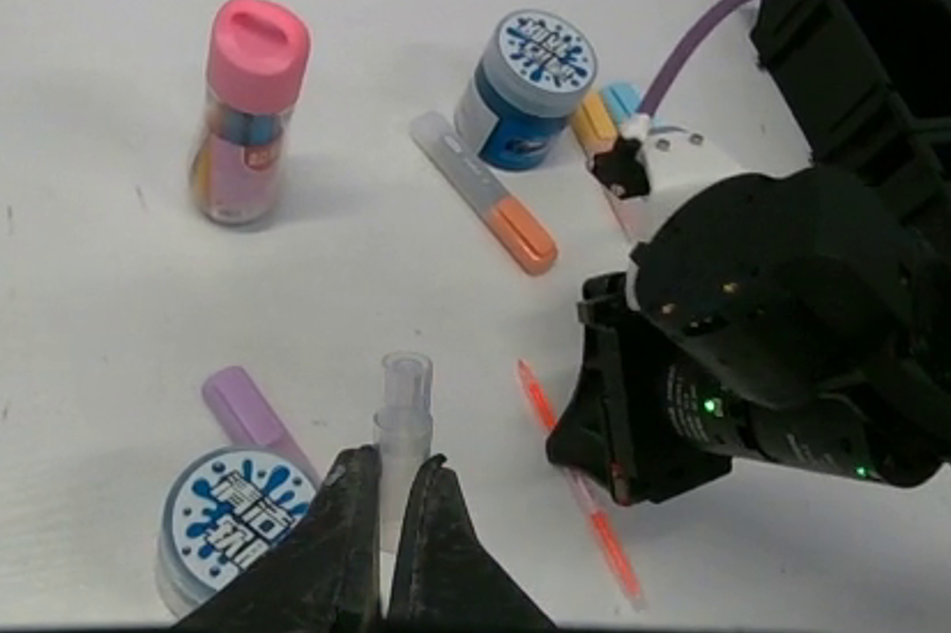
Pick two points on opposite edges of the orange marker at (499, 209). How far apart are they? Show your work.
Actual span ≈ 12.2 cm
Edge pixels: (420, 116), (548, 266)
Span in the image = sqrt((548 - 420)^2 + (266 - 116)^2) = 197 px
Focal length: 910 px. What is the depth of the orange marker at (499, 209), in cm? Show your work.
Depth = focal length * actual span / span in the image = 910 * 12.2 / 197 = 56.4 cm
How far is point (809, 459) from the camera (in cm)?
31.3
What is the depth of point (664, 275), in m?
0.281
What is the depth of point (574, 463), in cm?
45.8
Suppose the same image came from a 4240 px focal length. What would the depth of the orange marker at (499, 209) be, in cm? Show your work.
Depth = focal length * actual span / span in the image = 4240 * 12.2 / 197 = 262.6 cm
